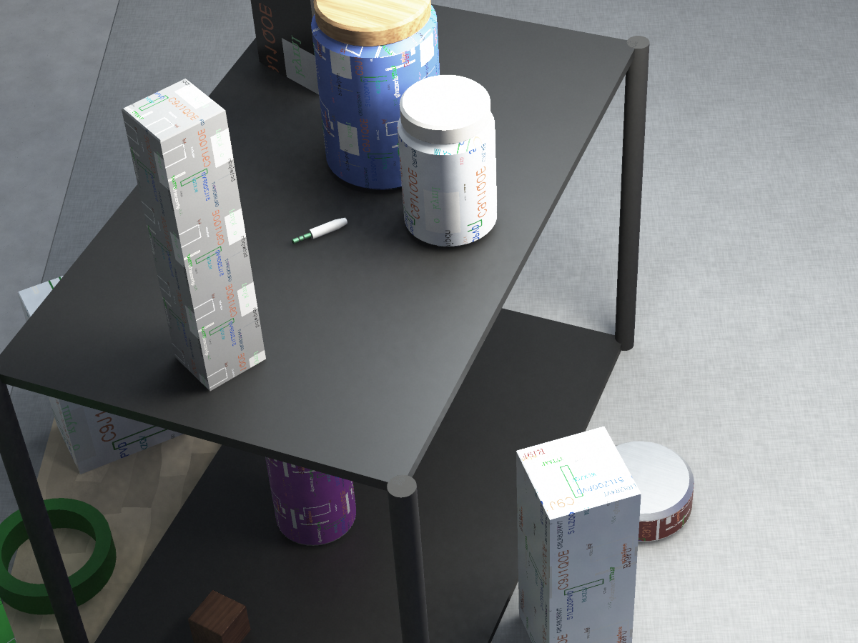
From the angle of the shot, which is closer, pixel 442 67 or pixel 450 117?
pixel 450 117

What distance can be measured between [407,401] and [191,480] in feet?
1.47

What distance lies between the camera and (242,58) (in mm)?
1308

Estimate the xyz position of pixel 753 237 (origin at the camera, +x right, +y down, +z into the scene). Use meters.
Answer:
(0.312, -0.081, 1.622)

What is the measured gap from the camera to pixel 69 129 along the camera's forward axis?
3.09 m

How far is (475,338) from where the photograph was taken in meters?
1.07

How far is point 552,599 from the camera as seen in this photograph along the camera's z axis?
120.0 centimetres

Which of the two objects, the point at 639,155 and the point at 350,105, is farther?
the point at 639,155

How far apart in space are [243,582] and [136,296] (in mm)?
321

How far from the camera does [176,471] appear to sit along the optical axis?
1441 mm

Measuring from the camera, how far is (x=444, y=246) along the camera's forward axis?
3.733 ft

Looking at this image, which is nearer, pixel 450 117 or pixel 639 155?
pixel 450 117

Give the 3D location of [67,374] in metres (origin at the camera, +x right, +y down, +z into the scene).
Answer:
(-0.229, 0.034, 1.067)

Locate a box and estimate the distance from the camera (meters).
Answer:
[577,540], 1.163 meters

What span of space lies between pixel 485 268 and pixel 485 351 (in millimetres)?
401

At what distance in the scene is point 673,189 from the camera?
167.9 centimetres

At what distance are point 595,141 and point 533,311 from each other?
0.860 ft

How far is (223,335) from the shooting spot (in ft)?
3.38
